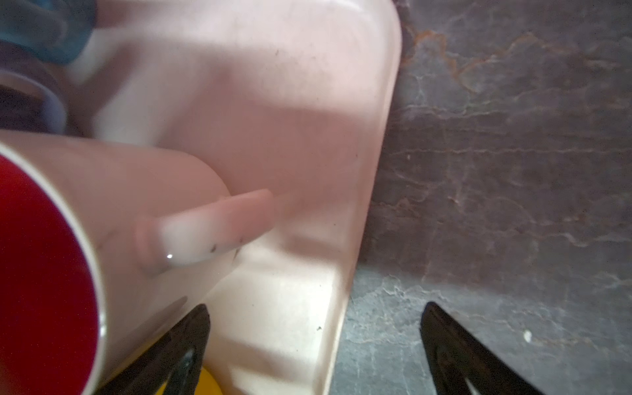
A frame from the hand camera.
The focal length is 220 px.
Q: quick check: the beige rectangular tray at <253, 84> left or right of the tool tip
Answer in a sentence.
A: For alignment with the beige rectangular tray at <253, 84>, the direction of travel is left.
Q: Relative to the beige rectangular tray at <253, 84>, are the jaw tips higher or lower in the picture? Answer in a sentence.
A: The jaw tips are lower in the picture.
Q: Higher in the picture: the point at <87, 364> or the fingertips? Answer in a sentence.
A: The fingertips are higher in the picture.
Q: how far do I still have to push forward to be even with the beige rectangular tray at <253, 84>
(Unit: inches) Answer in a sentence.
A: The fingertips would draw level with the beige rectangular tray at <253, 84> after a forward move of 3.0 inches.
